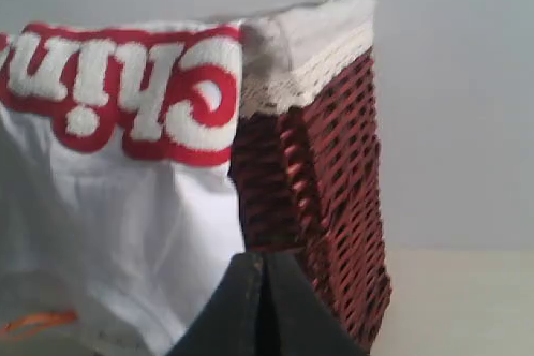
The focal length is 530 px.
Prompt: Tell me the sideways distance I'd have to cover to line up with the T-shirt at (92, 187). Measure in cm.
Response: Left 10.1 cm

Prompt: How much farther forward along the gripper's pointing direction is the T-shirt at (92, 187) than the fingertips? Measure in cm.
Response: About 19.7 cm

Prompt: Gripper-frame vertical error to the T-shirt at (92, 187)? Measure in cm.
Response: Down 6.7 cm

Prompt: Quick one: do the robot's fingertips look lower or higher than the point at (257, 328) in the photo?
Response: Higher

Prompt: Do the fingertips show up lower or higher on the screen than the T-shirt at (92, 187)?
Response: Lower

